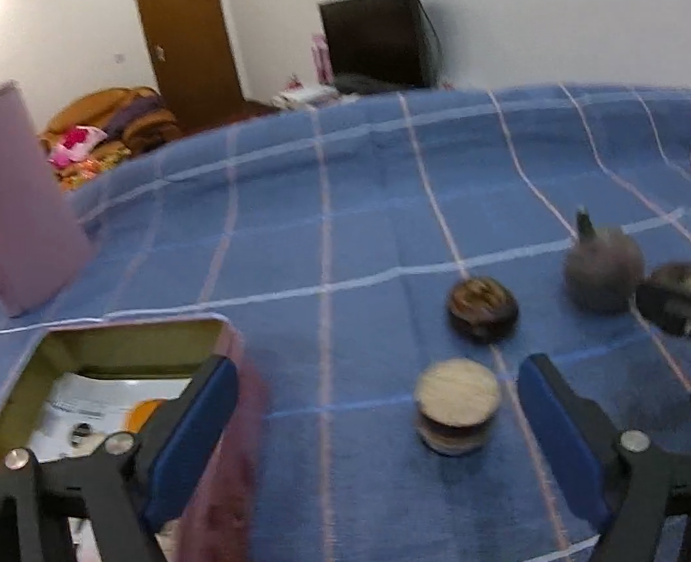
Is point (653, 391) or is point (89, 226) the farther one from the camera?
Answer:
point (89, 226)
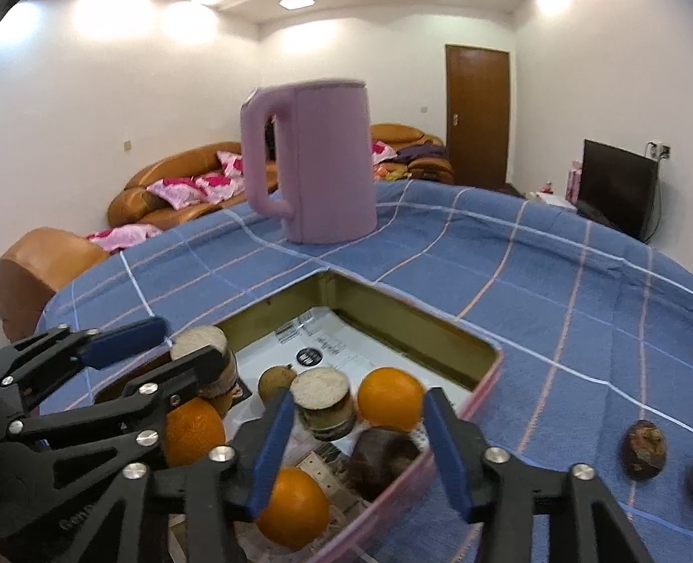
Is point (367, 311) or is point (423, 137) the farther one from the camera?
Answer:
point (423, 137)
